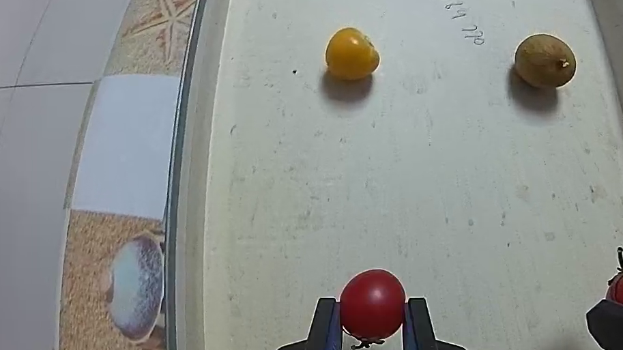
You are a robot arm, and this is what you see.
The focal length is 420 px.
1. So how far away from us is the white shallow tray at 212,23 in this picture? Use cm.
Roughly 16.5 cm from the viewpoint.
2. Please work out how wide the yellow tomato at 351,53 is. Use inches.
roughly 0.9 in
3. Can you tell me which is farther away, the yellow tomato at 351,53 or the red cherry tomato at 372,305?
The yellow tomato sits farther back.
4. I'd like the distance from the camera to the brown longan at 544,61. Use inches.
6.6 in.
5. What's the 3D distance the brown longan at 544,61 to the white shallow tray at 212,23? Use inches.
Around 5.8 in.
